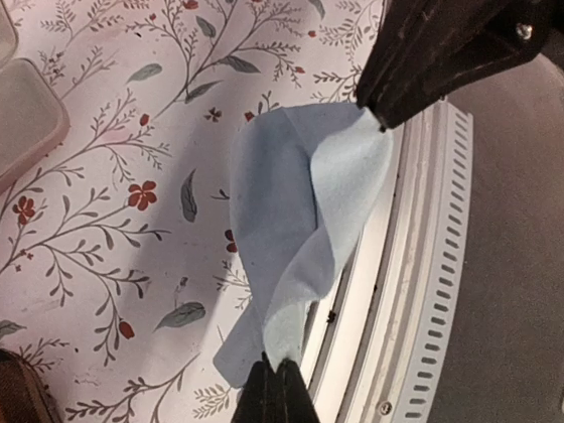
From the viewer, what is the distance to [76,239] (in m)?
0.169

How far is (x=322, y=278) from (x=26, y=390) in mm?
155

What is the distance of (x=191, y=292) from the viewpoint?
0.188 meters

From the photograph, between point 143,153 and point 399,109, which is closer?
point 399,109

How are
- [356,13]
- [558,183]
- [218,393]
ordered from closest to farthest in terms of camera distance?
[218,393]
[356,13]
[558,183]

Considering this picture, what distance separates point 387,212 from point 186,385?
0.591ft

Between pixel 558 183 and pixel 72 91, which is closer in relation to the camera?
pixel 72 91

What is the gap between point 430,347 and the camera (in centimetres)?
23.7

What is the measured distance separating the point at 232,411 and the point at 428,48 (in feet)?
0.668

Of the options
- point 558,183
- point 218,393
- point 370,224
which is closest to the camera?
point 218,393

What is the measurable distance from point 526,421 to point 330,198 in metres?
0.404

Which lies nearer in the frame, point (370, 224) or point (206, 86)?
point (206, 86)

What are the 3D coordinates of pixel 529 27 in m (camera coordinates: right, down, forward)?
(0.080, -0.058, 0.080)

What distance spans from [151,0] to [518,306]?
0.436m

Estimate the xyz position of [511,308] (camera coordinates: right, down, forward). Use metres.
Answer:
(0.230, 0.099, 0.284)

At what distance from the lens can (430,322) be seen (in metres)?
0.241

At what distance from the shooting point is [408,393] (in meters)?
0.223

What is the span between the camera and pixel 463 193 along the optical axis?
0.281 meters

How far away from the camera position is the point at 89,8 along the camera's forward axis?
0.634 ft

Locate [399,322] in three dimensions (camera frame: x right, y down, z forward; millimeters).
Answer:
(85, 81, 230)

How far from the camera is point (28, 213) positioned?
160 mm

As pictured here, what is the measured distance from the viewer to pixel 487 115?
12.86 inches

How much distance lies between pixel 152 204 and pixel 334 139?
5.27 inches
